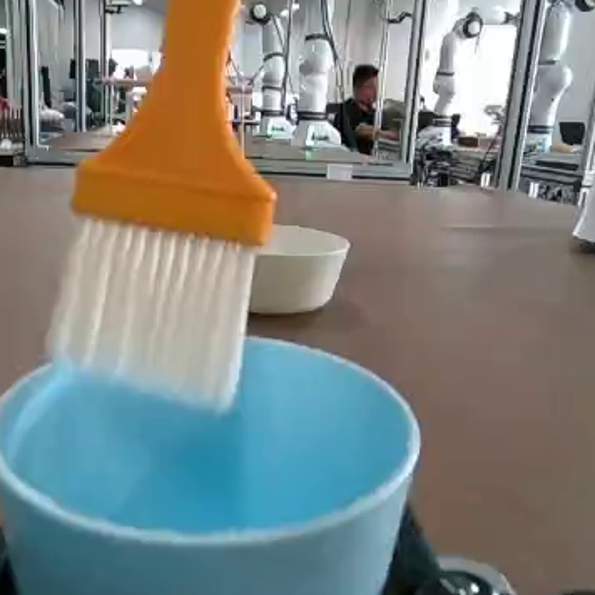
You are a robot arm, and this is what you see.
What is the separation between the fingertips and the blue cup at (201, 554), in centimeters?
~7.1 cm
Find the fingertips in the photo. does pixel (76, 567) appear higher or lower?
lower
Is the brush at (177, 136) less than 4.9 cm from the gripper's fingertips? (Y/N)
N
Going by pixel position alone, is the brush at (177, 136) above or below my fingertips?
above
